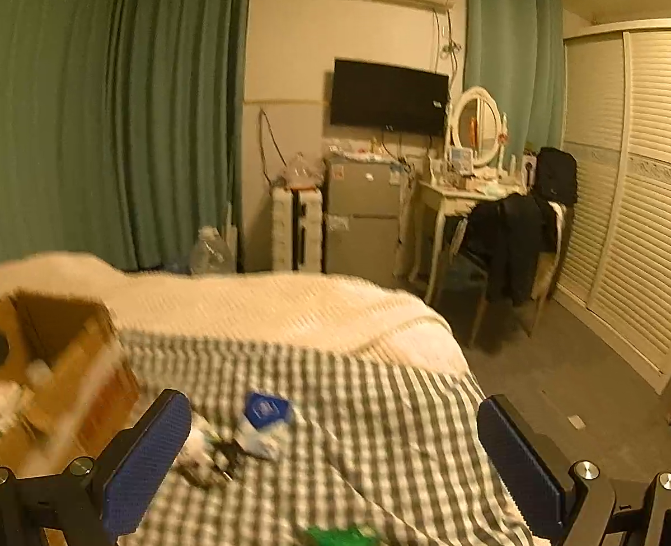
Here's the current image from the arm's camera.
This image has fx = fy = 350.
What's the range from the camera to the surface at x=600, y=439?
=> approx. 99.6 centimetres
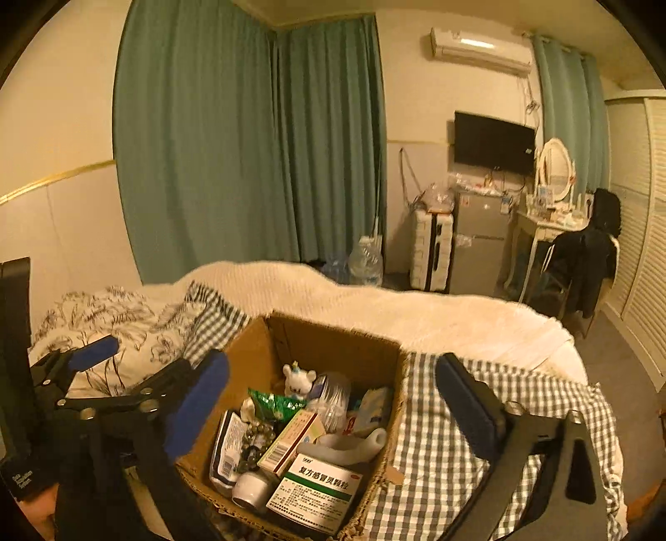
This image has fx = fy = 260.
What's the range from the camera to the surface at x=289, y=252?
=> approx. 240.8 centimetres
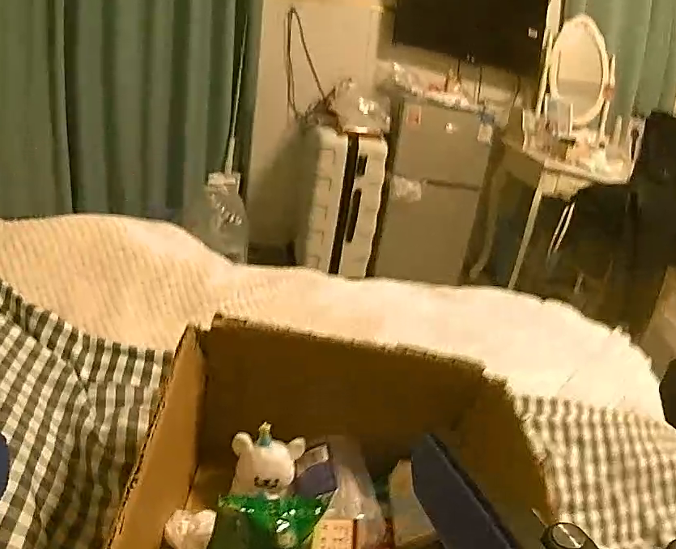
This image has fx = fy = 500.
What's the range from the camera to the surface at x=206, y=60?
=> approx. 194.2 centimetres
